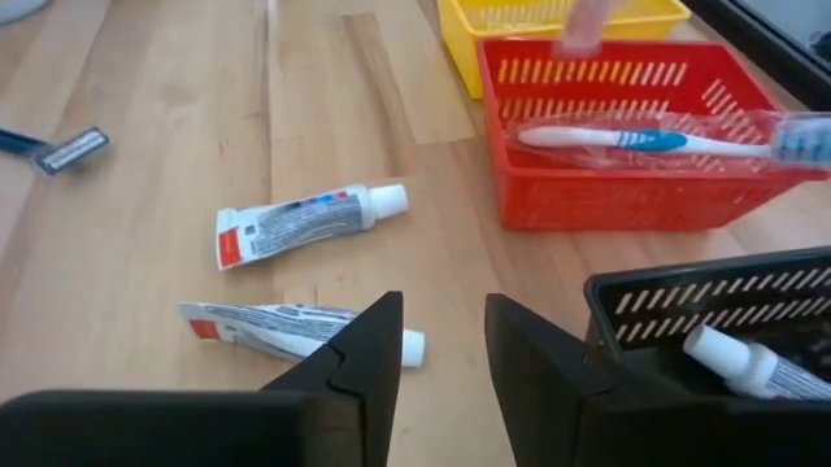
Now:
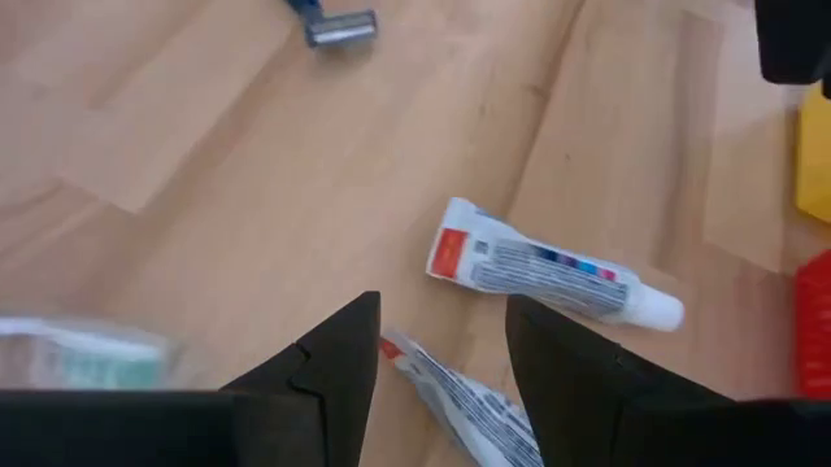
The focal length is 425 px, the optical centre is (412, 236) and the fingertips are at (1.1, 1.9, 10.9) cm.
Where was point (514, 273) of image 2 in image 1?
[278, 230]
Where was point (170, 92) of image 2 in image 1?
out of view
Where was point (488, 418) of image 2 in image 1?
[288, 321]
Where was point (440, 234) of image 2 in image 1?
[218, 238]
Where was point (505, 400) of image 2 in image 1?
[296, 305]
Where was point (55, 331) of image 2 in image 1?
out of view
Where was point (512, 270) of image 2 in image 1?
[275, 229]
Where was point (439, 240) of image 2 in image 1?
[219, 243]
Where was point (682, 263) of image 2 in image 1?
[409, 164]
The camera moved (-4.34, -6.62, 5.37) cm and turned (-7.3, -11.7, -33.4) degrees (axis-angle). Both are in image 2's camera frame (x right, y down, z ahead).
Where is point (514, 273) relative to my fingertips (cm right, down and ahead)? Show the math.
In image 1: (278, 230)
Lens distortion: small
Corrected for the turn = (278, 230) rotated by (7.3, 11.7, 33.4) degrees = (403, 132)
Disparity in y = 132 - 273 = -141 px
Pixels from centre = 132 - 236 = -104 px
Depth = (focal length × move down - pixels from centre × move ahead) / disparity = (425 × (-6.62) - (-104) × 5.37) / (-141) = (-2813.5 - (-558.48)) / (-141) = -2255.02 / (-141) = 16.0 cm
Right of the camera = (x - centre x) × depth / focal length = (514 - 412) × 16.0 / 425 = 3.8 cm
Down from the camera = (y - centre y) × depth / focal length = (273 - 236) × 16.0 / 425 = 1.4 cm
From the fingertips = (right, down, depth) - fingertips = (3.8, 1.4, 16.0) - (1.1, 1.9, 10.9) = (2.7, -0.5, 5.1) cm
Between the fingers? no
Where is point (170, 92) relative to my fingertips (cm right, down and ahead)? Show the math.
In image 1: out of view, so can't triangulate
Depth ≈ 18.8 cm
Right of the camera ≈ -10.8 cm
Down from the camera ≈ -6.5 cm
From the fingertips = (right, down, depth) - fingertips = (-10.8, -6.5, 18.8) - (1.1, 1.9, 10.9) = (-11.9, -8.4, 7.9) cm
Between the fingers? no
